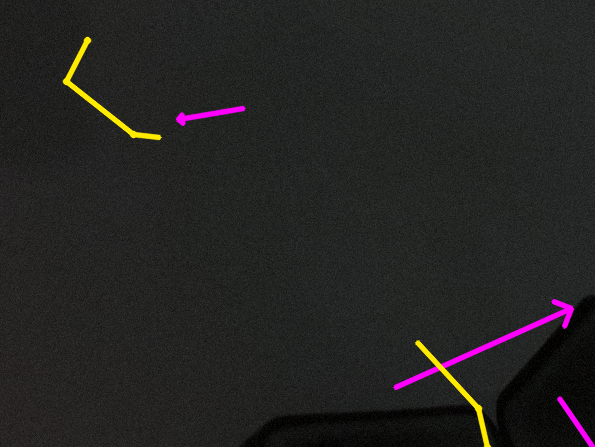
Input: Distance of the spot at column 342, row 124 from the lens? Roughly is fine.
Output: 31 centimeters.
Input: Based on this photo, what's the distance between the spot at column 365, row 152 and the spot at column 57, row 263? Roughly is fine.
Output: 10 centimeters.
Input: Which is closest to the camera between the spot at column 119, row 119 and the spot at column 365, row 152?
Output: The spot at column 119, row 119.
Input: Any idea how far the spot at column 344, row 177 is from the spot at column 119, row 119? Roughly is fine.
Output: 6 centimeters.
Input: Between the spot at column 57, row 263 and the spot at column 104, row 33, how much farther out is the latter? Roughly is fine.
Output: 4 centimeters.
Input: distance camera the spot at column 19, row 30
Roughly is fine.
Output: 27 centimeters.
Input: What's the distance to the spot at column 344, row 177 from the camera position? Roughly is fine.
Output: 30 centimeters.
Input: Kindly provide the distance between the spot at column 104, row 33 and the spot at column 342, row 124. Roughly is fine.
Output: 7 centimeters.
